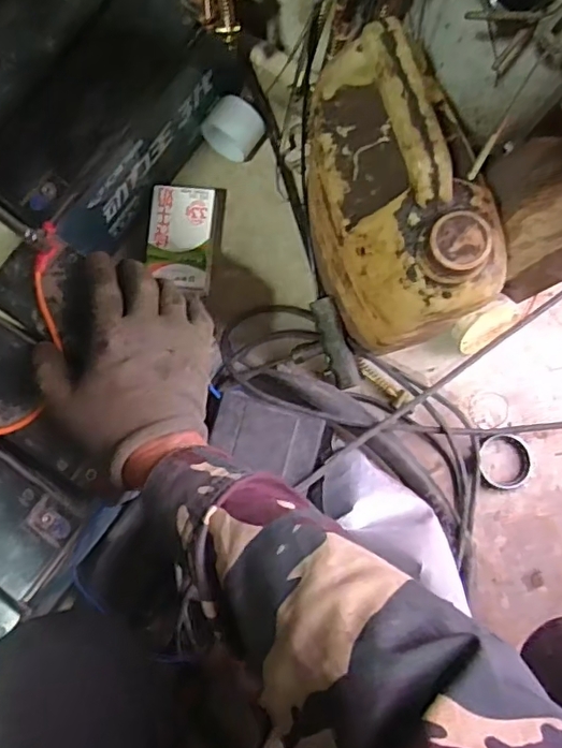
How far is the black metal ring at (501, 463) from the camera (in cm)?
62.6
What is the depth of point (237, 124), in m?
0.63
